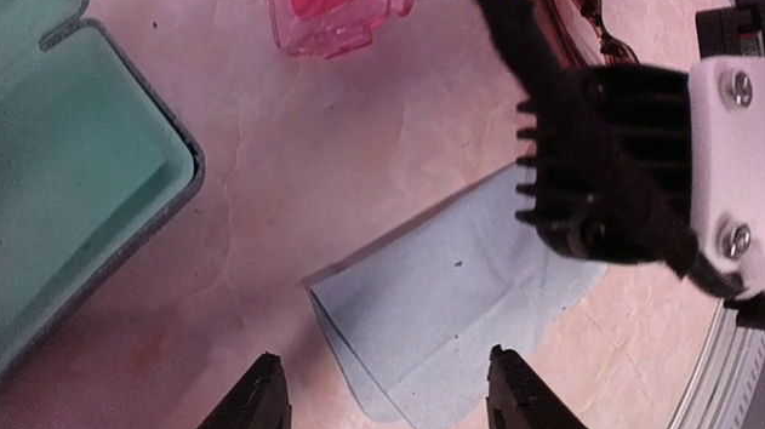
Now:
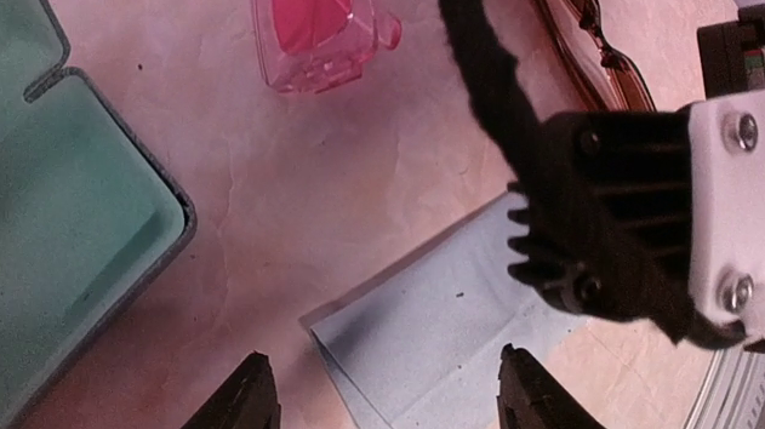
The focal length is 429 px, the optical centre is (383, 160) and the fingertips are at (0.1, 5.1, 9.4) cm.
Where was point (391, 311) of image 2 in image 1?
[391, 276]
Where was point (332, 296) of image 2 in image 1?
[335, 257]
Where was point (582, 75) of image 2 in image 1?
[581, 61]
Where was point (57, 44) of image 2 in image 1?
out of view
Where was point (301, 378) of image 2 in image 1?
[299, 340]
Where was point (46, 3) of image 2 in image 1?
out of view
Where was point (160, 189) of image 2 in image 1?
[171, 138]
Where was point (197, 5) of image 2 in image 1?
out of view
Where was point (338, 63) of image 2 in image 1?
[350, 28]
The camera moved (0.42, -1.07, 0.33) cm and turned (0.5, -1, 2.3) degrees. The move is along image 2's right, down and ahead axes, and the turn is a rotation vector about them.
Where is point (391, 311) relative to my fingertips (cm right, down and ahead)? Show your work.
Match in image 1: (391, 276)
Lens distortion: too large to triangulate
Depth by eye: about 13.9 cm
Right of the camera: about 0.3 cm
Down from the camera: about 5.1 cm
Offset = (right, down, depth) - fingertips = (0.3, 5.1, 13.9) - (0.1, 5.1, 9.4) = (0.2, 0.0, 4.5) cm
Would closing now pinch that exact spot? no
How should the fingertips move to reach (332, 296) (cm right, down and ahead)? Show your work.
Match in image 1: (335, 257)
Lens distortion: too large to triangulate
Depth by eye: about 13.4 cm
Right of the camera: about -1.6 cm
Down from the camera: about 4.4 cm
Offset = (right, down, depth) - fingertips = (-1.6, 4.4, 13.4) - (0.1, 5.1, 9.4) = (-1.7, -0.7, 4.0) cm
Would closing now pinch that exact spot? no
